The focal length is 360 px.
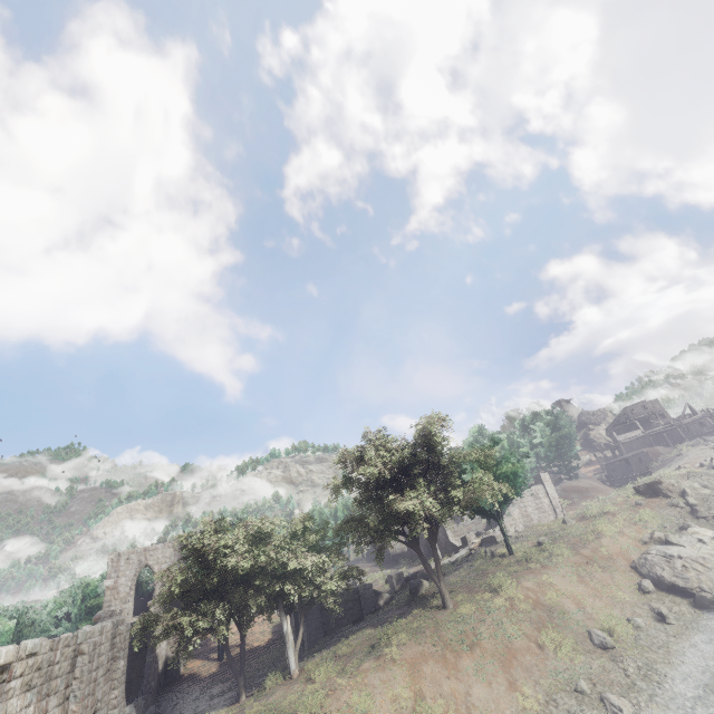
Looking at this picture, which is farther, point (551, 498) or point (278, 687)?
point (551, 498)

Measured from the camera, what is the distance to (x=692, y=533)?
26.0 metres

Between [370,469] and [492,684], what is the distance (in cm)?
1129

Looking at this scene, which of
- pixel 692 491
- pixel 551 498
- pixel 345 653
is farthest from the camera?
pixel 551 498

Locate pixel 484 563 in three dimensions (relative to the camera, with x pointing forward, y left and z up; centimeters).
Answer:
(2855, -1021, -1655)

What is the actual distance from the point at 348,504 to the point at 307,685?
5891cm

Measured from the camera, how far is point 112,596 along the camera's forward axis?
30609 millimetres

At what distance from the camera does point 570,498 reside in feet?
153

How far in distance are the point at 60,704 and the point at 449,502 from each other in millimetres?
20786

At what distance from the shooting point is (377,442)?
24281 millimetres

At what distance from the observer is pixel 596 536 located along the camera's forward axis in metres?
28.3

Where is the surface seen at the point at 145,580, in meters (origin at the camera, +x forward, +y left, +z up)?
(47.47, 28.11, -29.74)

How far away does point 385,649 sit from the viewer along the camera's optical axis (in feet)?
58.5

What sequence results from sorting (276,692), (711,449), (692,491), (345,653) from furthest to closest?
1. (711,449)
2. (692,491)
3. (345,653)
4. (276,692)

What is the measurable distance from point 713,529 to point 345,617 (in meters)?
29.0

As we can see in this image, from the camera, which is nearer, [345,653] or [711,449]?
[345,653]

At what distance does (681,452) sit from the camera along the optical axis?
167 feet

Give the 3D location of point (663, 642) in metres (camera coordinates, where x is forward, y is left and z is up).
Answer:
(18.52, -15.88, -14.78)

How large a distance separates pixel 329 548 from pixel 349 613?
10.1 m

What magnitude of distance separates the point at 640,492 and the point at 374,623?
26.8 meters

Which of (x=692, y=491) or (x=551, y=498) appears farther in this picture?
(x=551, y=498)

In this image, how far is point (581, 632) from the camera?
63.5ft

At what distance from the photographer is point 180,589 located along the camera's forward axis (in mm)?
23234
